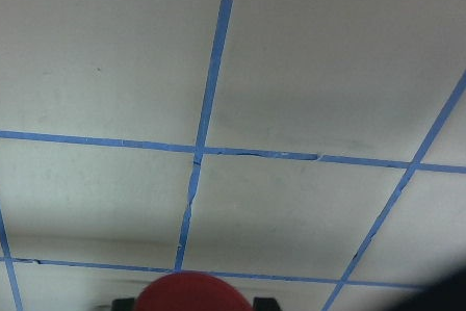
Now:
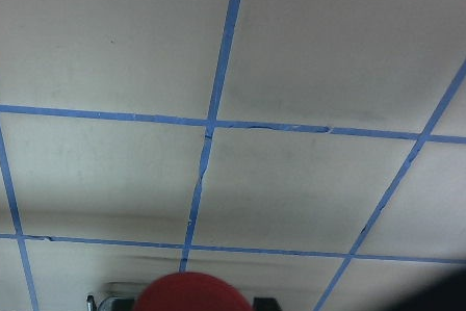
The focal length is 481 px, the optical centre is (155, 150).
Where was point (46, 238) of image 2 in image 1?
[34, 261]
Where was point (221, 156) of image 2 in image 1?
[209, 182]
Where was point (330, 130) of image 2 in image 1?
[319, 158]
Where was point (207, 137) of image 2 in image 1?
[196, 164]
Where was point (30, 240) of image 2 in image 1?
[19, 263]
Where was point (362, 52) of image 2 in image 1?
[350, 82]
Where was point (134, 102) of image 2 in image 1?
[122, 128]
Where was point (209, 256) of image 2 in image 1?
hidden
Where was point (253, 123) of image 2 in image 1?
[241, 150]
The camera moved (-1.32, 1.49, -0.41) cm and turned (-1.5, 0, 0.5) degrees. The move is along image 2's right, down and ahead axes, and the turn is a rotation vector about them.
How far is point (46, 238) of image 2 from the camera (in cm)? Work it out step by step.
Match in image 1: (34, 261)
Lens distortion: small
Without the rotation = (34, 261) rotated by (1.5, 0, -0.5) degrees = (36, 249)
Shift in y = 249 - 238 = 11 px
Pixels from centre = 249 - 150 = 99 px
Depth = (focal length × move down - pixels from centre × move ahead) / shift = (481 × 1.49 - 99 × (-0.41)) / 11 = (716.69 - (-40.59)) / 11 = 757.28 / 11 = 68.8 cm
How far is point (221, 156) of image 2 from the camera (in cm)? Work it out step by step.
Match in image 1: (209, 182)
Lens distortion: small
Without the rotation = (209, 182) rotated by (1.5, 0, -0.5) degrees = (209, 169)
Shift in y = 169 - 156 = 13 px
Pixels from centre = 169 - 150 = 19 px
Depth = (focal length × move down - pixels from centre × move ahead) / shift = (481 × 1.49 - 19 × (-0.41)) / 13 = (716.69 - (-7.79)) / 13 = 724.48 / 13 = 55.7 cm
